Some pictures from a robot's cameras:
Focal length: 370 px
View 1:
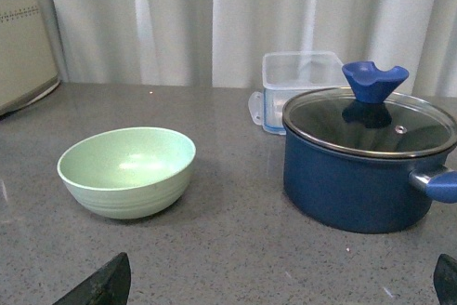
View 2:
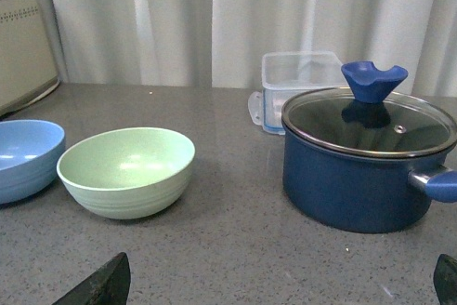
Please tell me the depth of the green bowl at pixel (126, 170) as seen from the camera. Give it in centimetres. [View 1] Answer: 42.3
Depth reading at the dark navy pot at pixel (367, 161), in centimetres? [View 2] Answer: 30.2
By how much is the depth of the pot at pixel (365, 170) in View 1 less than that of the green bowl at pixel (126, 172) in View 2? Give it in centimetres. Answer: 11.3
